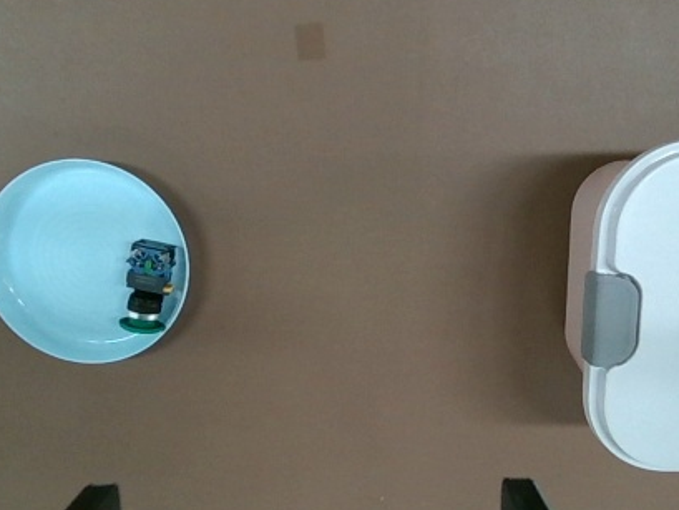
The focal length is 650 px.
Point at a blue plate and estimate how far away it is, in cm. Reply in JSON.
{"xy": [60, 231], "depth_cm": 57.4}
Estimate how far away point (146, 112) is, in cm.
55.5
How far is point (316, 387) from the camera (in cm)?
60.8
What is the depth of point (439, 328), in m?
0.596
